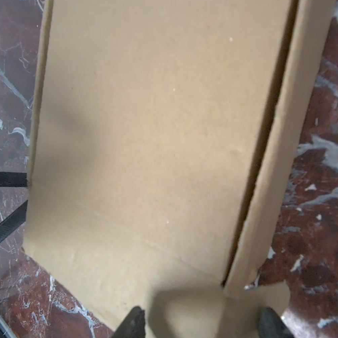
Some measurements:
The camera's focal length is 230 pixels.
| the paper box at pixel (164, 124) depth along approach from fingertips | 0.033 m |
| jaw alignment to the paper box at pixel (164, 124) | 0.013 m to the left and 0.067 m up |
